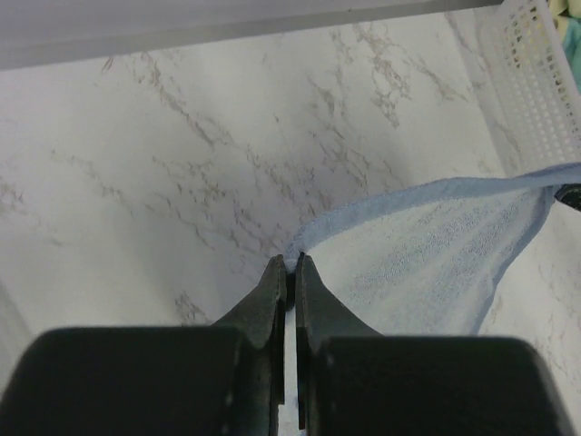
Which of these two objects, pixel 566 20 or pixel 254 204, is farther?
pixel 566 20

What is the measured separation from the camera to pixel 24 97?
11.11 inches

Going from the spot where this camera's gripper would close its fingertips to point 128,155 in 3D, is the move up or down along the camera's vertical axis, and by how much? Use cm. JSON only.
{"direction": "up", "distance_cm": 7.4}

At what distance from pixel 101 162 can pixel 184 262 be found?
0.360ft

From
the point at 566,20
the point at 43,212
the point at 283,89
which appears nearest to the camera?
the point at 43,212

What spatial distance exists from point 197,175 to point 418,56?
0.339 m

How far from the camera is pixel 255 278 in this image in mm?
340

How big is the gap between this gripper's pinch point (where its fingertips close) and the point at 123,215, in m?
0.210

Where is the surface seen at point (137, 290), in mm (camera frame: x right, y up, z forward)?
(-133, -59, 297)

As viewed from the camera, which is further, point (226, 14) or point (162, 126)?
point (226, 14)

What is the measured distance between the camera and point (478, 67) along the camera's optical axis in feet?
1.699

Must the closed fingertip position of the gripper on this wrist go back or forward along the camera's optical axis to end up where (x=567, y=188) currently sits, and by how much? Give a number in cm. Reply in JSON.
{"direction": "forward", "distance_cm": 6.9}

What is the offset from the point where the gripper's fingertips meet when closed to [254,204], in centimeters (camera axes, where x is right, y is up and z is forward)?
(-3.9, 3.3, 20.0)

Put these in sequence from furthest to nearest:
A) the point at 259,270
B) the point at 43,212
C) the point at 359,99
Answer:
the point at 359,99
the point at 259,270
the point at 43,212

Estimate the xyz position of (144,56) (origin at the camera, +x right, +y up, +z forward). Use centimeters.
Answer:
(-13.9, 15.0, 32.5)

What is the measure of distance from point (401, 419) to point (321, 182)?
14.10 inches

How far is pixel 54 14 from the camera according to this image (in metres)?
0.264

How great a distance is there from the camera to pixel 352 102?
0.415 metres

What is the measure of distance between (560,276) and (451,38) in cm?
38.8

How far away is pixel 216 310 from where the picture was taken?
321mm

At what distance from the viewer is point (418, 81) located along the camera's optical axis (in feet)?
1.522

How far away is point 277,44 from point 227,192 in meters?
0.176

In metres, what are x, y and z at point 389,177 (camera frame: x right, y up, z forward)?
(0.112, 0.049, 0.422)

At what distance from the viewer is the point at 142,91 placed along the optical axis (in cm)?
32.0

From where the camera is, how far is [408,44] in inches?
18.32

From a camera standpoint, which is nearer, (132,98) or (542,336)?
(132,98)

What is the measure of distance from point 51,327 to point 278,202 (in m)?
0.216
